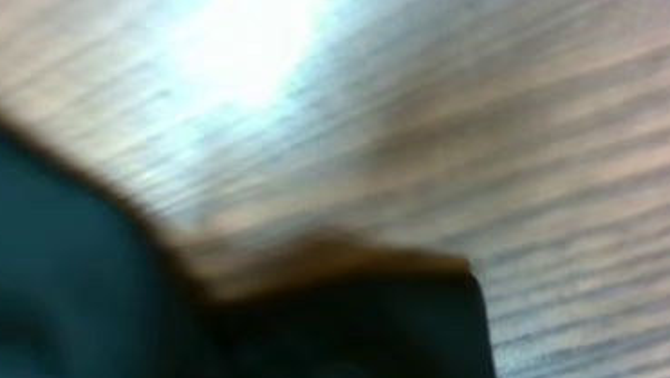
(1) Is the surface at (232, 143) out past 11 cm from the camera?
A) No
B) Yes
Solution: B
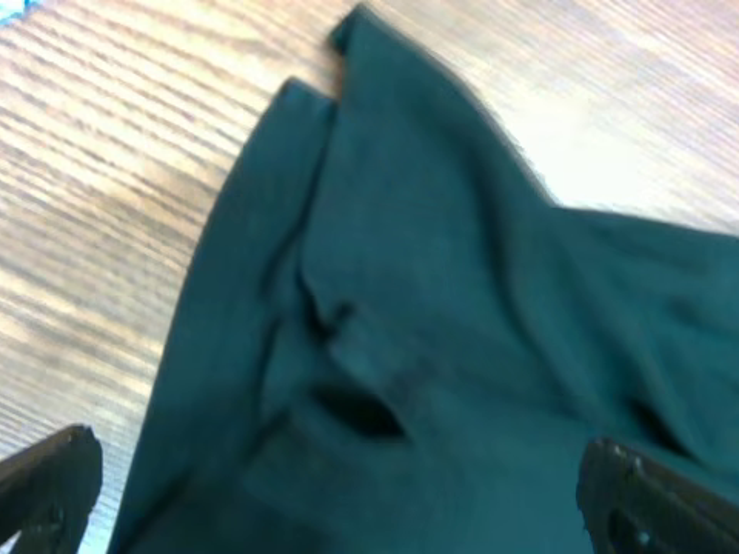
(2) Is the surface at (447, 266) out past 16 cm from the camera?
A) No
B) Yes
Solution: B
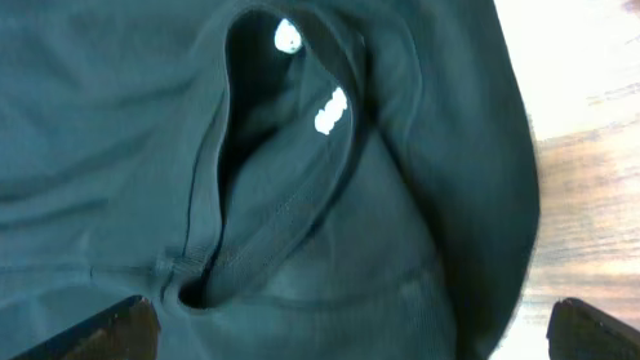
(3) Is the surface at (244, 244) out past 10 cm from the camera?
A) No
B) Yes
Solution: B
